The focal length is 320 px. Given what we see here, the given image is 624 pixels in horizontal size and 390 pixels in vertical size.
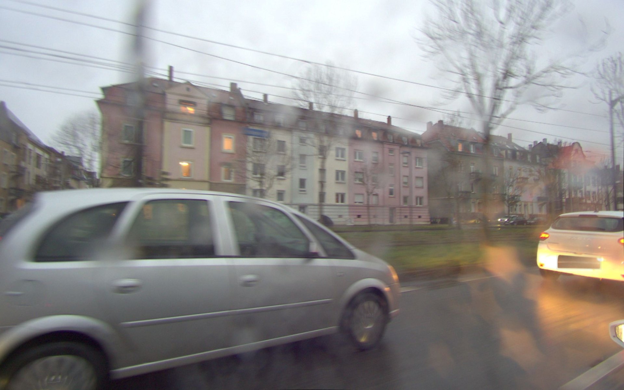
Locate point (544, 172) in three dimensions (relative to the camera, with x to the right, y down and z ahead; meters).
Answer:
(23.26, -2.39, 32.35)

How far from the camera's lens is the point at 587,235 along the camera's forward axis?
19.0 feet

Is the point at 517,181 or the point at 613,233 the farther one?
the point at 517,181

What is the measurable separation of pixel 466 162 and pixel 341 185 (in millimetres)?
27052

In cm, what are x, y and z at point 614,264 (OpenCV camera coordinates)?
(517, 110, 550)

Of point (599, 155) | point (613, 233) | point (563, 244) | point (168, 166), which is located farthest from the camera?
point (599, 155)

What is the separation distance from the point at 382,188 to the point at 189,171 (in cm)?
2760

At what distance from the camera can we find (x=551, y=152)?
1245 inches

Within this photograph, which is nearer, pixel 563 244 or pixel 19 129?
pixel 563 244

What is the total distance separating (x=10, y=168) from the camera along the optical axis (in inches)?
1962

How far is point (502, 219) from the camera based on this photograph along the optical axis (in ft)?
166

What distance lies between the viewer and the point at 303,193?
42282 millimetres

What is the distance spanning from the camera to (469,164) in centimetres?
5880

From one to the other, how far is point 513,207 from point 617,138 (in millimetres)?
54760

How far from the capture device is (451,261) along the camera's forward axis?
808cm

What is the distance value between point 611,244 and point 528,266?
4.60 ft

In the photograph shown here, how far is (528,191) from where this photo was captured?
6694cm

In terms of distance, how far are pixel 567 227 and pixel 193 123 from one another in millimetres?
35678

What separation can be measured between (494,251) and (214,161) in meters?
33.4

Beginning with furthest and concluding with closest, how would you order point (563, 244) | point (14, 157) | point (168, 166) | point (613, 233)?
point (14, 157), point (168, 166), point (563, 244), point (613, 233)

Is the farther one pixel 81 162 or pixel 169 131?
pixel 169 131

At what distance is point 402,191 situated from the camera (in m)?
50.6

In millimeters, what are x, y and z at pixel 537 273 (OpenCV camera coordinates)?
(4432, 1454, 6353)
